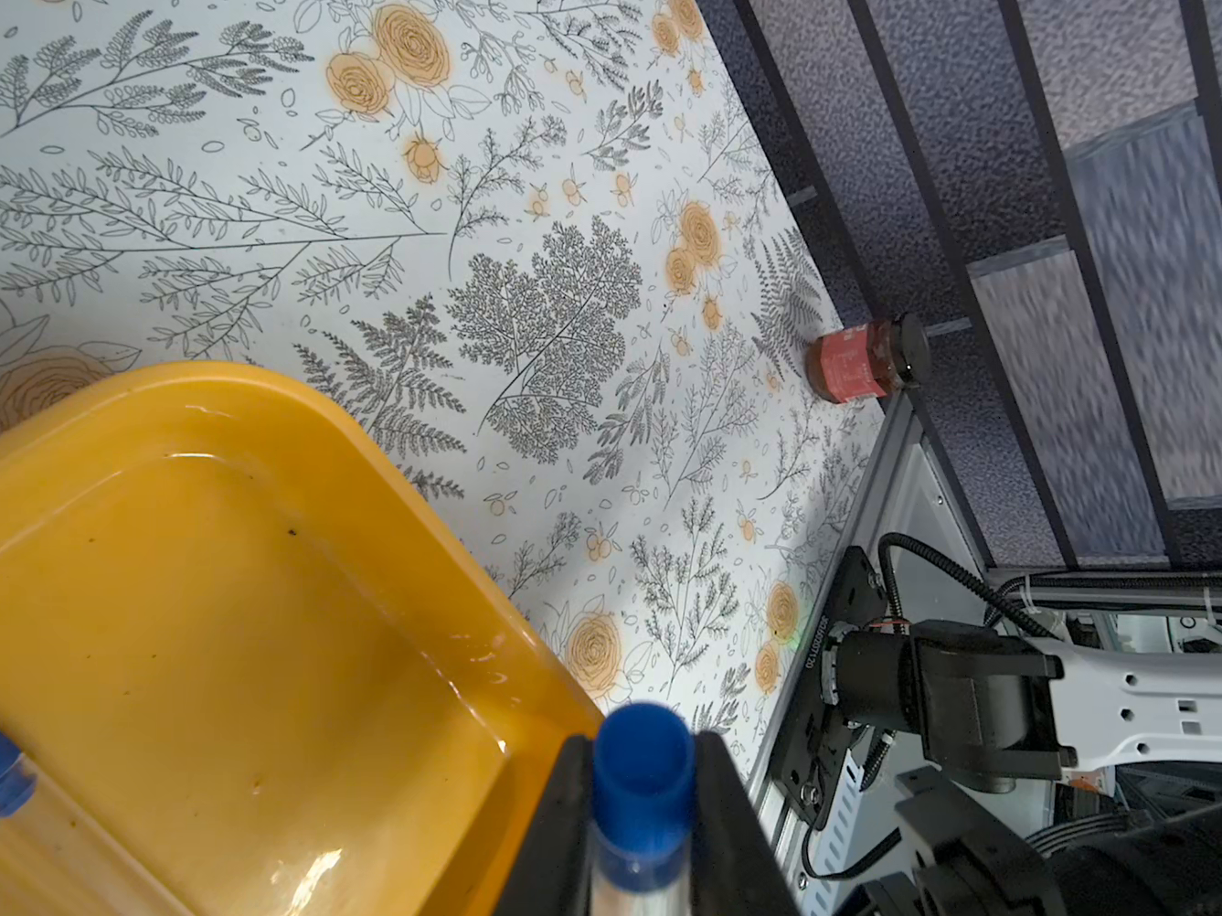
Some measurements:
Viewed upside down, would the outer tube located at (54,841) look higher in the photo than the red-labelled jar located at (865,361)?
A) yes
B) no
A)
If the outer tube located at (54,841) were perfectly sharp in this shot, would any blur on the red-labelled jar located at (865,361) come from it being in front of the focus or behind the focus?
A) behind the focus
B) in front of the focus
A)
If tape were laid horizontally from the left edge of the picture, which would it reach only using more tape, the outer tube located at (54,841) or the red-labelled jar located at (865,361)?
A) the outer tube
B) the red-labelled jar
B)
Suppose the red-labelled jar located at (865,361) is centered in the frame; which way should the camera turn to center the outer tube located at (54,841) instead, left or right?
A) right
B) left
B)
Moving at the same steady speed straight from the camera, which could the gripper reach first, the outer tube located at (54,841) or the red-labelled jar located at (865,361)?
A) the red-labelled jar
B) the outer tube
B)
